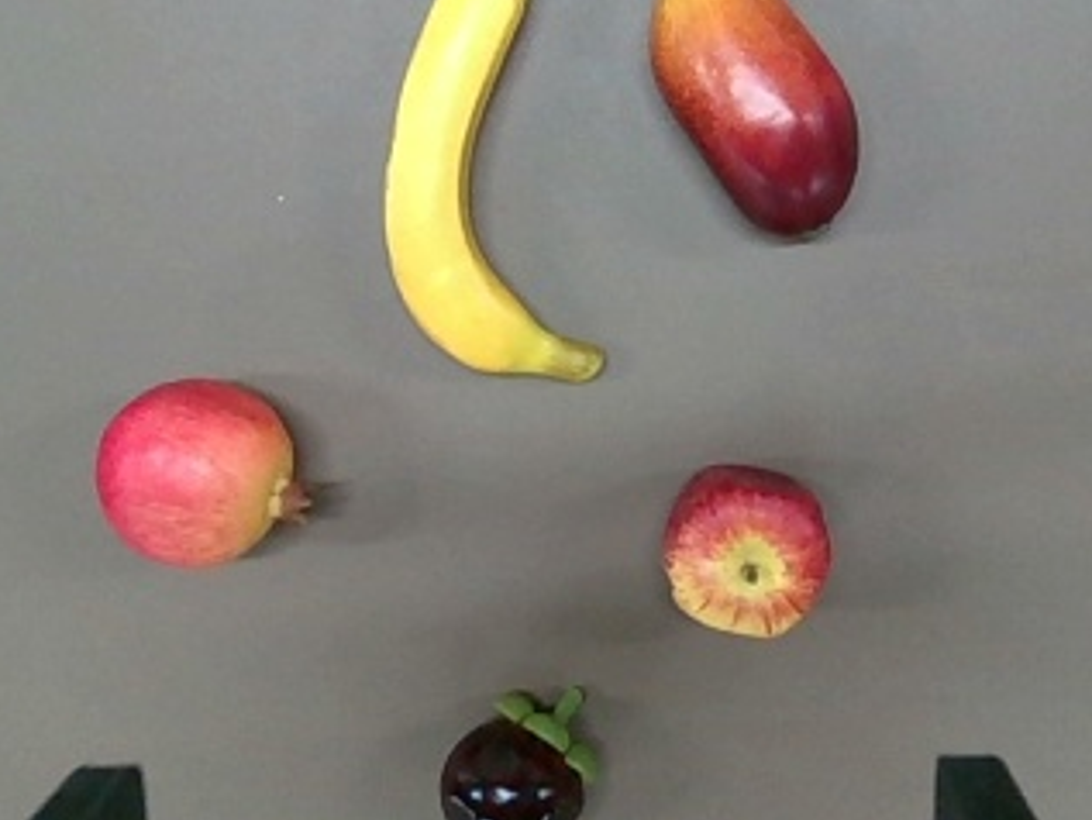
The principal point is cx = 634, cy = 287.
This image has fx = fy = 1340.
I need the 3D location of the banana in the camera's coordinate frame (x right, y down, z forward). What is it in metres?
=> (-0.076, -0.054, 0.542)
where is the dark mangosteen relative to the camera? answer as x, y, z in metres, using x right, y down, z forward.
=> (-0.049, 0.206, 0.552)
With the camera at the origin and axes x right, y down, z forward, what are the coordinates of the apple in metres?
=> (0.044, 0.103, 0.525)
